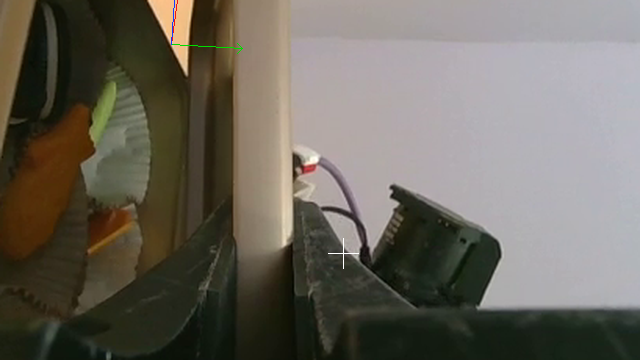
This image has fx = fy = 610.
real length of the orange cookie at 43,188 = 0.067 m.
